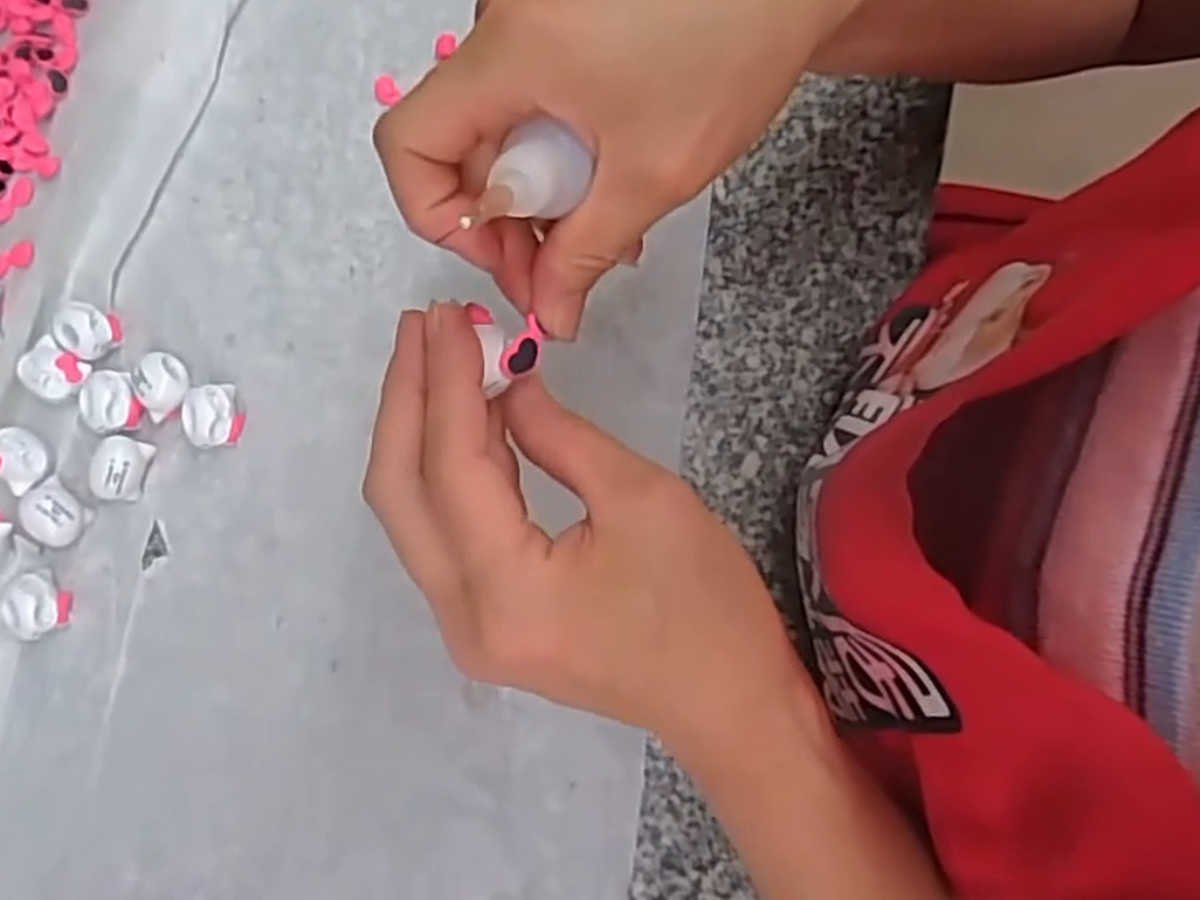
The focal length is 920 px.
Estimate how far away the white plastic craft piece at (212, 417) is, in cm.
38.2
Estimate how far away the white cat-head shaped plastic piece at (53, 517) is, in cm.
37.3
